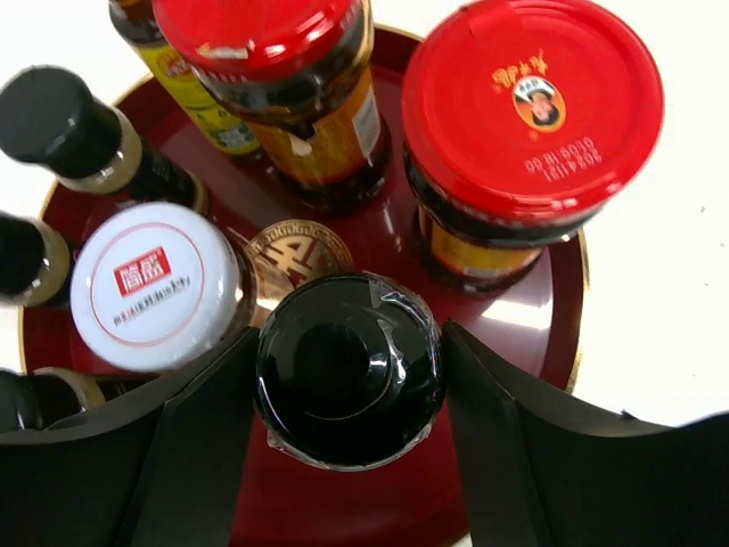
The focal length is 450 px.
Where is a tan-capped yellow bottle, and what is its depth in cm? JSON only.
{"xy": [132, 17], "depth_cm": 16.8}
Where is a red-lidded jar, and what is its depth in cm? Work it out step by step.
Position in the image: (515, 156)
Endpoints: (406, 150), (657, 136)
Span in the image = √((657 - 406)² + (150 - 136)²) = 251 px
Physical span ≈ 6.1 cm
Distance from the camera = focal length × physical span / span in the image = 450 × 6.1 / 251 = 10.9 cm
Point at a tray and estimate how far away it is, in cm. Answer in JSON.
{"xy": [406, 501], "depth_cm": 22.2}
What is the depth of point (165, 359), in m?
0.15
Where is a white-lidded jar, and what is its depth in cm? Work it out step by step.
Position in the image: (161, 285)
Endpoints: (118, 367), (216, 228)
Span in the image = √((216 - 118)² + (367 - 228)²) = 170 px
Physical span ≈ 5.9 cm
Distance from the camera = focal length × physical span / span in the image = 450 × 5.9 / 170 = 15.6 cm
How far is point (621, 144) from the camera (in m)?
0.11
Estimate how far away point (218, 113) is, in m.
0.22
